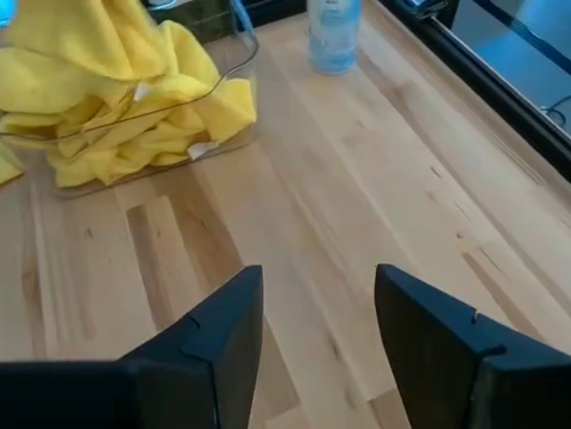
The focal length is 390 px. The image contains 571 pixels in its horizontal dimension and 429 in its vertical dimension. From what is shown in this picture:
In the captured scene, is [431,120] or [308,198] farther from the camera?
[431,120]

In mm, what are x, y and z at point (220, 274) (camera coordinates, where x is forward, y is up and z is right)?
(345, -54, -58)

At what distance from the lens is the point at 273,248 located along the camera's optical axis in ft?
1.167

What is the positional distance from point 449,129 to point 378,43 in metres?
0.164

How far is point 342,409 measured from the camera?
0.927 ft

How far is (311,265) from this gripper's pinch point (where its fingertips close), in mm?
238

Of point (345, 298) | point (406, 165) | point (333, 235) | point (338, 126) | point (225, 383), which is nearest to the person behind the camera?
point (225, 383)

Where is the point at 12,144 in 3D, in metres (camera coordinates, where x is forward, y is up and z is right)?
(0.444, 0.080, -0.316)

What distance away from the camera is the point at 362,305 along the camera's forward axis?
1.058 feet

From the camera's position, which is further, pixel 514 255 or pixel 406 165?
pixel 406 165

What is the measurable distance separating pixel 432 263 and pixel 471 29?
2.040 meters

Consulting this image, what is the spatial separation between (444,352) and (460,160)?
1.209ft

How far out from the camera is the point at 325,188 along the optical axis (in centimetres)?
38.7

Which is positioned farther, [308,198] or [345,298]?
[308,198]

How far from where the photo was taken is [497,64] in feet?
5.842

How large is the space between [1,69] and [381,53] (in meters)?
0.408

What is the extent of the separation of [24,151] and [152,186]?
6.66 inches

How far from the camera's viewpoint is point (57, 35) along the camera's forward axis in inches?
12.93

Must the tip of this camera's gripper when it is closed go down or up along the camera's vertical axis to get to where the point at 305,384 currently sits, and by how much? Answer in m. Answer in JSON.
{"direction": "down", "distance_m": 0.111}

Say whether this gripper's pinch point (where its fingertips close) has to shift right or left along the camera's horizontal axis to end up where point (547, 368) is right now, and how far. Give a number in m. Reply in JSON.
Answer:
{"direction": "right", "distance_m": 0.021}

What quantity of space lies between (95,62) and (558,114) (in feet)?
5.986

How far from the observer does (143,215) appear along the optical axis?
1.258 ft

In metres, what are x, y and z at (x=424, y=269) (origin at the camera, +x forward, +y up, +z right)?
(0.336, -0.048, 0.121)

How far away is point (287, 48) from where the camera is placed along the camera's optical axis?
1.661 ft

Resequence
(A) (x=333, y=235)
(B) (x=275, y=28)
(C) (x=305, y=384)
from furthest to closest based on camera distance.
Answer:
(B) (x=275, y=28), (A) (x=333, y=235), (C) (x=305, y=384)

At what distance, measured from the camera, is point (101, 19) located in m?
0.319

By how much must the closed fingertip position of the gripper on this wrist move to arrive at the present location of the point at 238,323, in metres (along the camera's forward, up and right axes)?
(-0.037, -0.001, -0.020)
